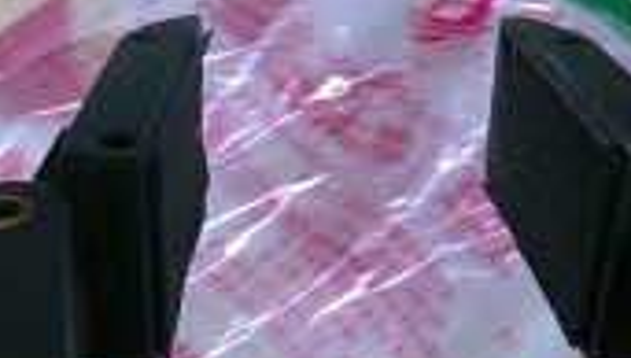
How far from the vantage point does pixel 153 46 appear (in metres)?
0.096

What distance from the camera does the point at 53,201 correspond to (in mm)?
73

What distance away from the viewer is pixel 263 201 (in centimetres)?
18.0

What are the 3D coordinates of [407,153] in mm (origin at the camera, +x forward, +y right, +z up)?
(181, 21, 6)

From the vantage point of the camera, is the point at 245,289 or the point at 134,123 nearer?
the point at 134,123

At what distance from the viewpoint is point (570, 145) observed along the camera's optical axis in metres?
0.088

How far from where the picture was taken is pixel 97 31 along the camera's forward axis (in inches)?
7.90

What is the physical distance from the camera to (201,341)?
0.158 meters

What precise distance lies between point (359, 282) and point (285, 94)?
2.14 inches

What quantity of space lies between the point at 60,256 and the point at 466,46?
0.151m

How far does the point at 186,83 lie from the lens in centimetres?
9.2

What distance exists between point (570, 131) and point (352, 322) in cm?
8.5

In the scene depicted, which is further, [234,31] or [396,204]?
[234,31]

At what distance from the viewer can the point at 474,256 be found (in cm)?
17.4

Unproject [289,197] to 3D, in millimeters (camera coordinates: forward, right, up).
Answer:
(181, -6, -4)

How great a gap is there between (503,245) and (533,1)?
2.81 inches

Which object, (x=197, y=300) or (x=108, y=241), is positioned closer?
(x=108, y=241)
